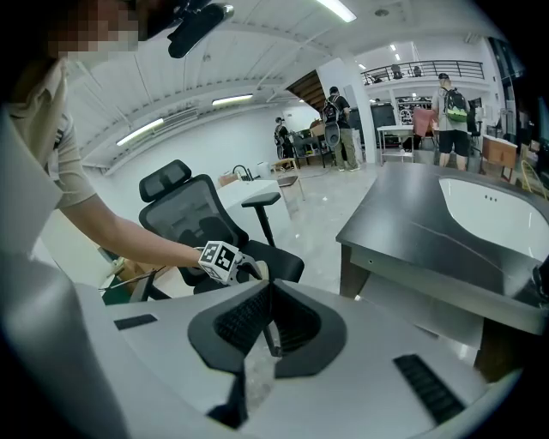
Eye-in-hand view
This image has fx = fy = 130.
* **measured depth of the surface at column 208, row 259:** 28cm.
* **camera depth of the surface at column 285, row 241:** 141cm.
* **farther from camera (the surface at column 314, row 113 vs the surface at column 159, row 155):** The surface at column 314, row 113.
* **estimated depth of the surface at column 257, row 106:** 378cm.
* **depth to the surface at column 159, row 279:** 150cm.
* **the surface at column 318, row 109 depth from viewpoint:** 401cm.
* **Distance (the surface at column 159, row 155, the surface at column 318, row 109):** 571cm.
